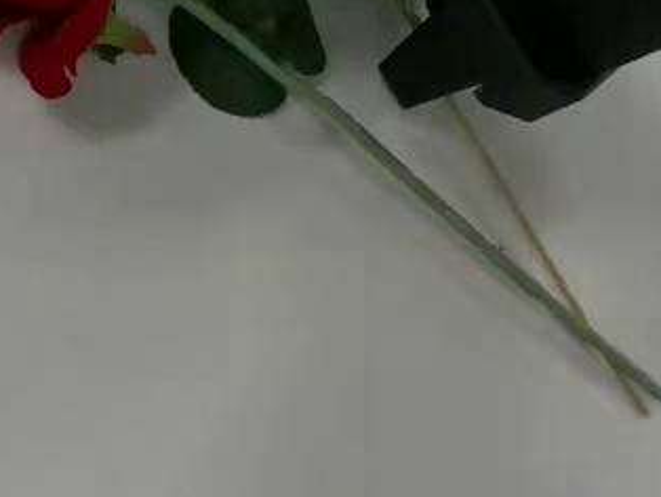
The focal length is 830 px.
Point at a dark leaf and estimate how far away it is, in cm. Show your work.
Position in the image: (219, 74)
Edge pixels: (169, 33), (267, 113)
Span in pixels = sqrt((267 - 169)^2 + (113 - 33)^2) = 127 px
Physical span: about 4.4 cm
Depth = focal length * physical span / span in pixels = 830 * 4.4 / 127 = 28.8 cm
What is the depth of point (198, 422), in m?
0.25
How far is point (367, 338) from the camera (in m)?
0.28
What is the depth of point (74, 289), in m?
0.25
